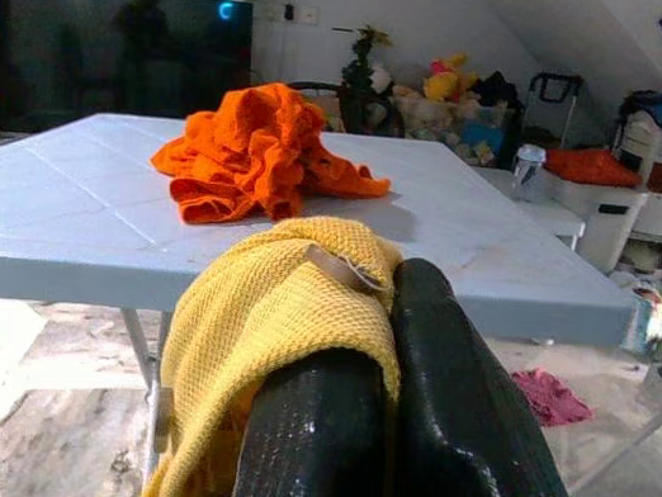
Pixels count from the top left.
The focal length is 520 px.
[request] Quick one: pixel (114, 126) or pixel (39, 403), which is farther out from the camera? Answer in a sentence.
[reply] That's pixel (39, 403).
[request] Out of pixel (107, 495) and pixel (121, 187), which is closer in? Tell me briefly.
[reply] Pixel (121, 187), I think.
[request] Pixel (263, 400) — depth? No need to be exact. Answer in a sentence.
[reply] Its depth is about 6 cm.
